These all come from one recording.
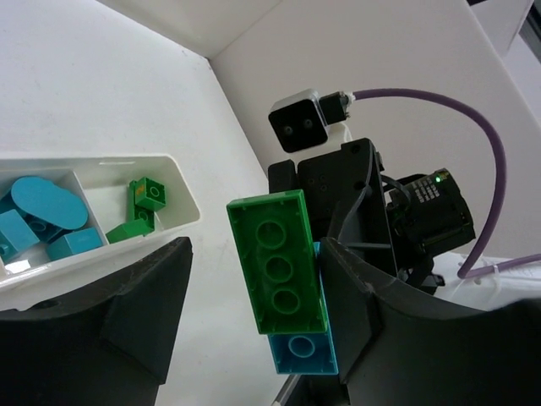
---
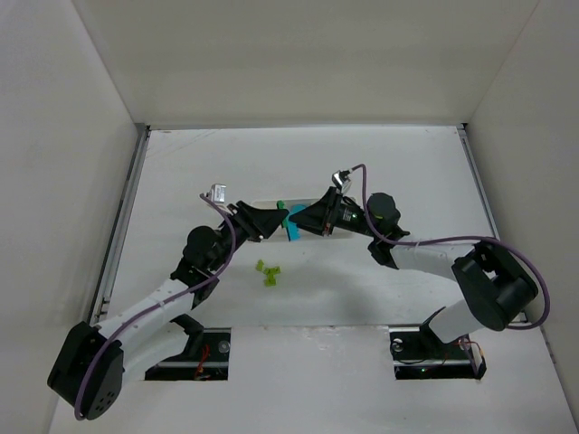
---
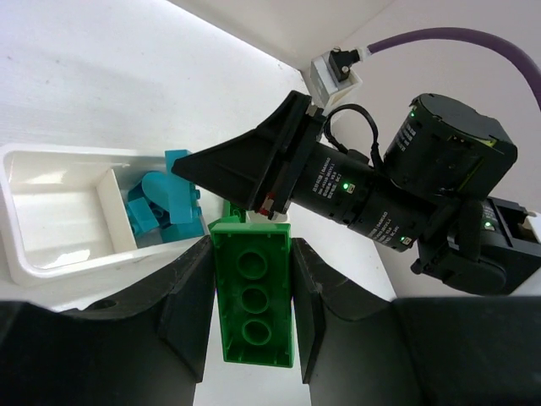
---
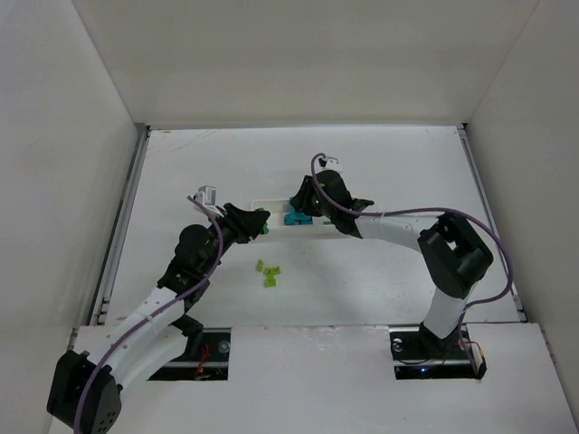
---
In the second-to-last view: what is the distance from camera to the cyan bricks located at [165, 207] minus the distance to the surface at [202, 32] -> -27.6 cm
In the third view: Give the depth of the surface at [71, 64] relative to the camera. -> 36.0 cm
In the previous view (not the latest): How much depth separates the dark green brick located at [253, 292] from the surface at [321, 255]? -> 45.0 cm
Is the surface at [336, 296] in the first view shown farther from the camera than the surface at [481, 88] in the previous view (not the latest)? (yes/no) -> no
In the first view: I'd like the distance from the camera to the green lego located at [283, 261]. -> 14.2 cm
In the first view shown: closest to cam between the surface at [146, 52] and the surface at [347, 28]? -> the surface at [146, 52]
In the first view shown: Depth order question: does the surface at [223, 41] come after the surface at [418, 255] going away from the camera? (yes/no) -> yes
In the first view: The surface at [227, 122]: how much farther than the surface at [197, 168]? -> 20.0 cm
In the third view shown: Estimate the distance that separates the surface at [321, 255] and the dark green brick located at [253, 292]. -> 46.2 cm
